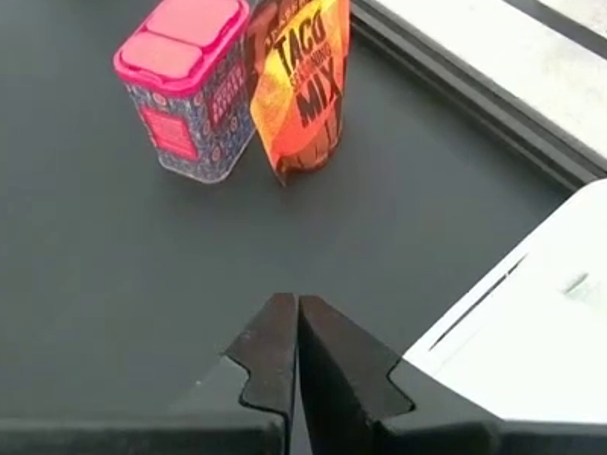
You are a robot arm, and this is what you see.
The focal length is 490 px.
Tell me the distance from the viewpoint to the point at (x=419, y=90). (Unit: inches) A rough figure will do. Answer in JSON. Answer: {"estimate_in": 12}
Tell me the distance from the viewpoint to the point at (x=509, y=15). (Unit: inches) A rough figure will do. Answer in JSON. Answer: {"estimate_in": 61}
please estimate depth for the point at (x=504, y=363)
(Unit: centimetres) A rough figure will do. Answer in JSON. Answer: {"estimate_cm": 23}
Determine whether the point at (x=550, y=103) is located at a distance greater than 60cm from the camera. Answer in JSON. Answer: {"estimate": true}
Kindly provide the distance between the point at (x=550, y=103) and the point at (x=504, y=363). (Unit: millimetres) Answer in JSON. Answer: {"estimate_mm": 1348}
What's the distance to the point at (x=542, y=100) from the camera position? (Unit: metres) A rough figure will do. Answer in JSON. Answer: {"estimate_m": 1.39}
